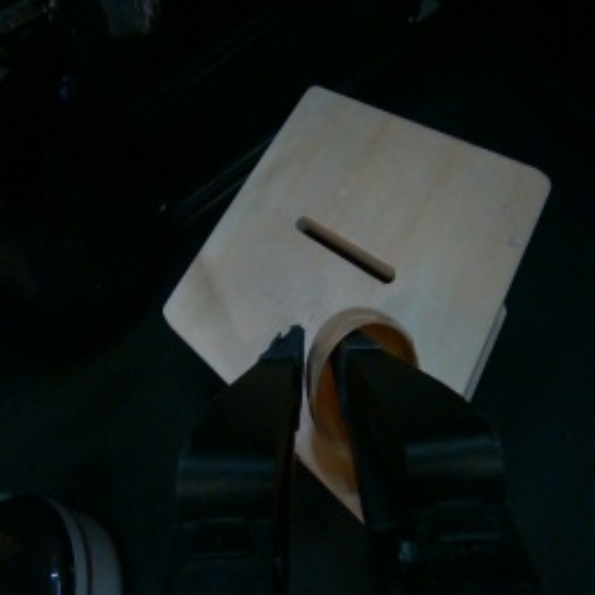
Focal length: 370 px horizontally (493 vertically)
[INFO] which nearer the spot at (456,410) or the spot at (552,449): spot at (456,410)
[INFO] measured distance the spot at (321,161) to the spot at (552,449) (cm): 20.6
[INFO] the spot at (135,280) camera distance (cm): 35.5
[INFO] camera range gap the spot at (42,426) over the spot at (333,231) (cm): 13.9
